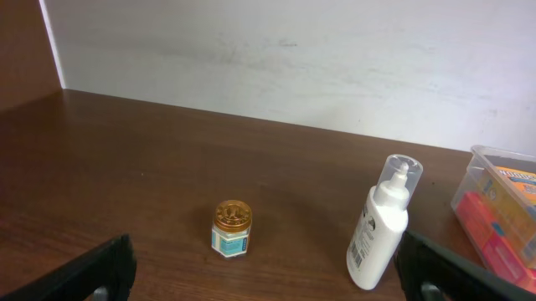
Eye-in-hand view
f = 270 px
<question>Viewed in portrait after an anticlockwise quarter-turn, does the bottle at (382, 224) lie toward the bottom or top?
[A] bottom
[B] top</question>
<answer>[B] top</answer>
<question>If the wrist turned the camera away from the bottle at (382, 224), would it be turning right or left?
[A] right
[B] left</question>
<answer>[B] left</answer>
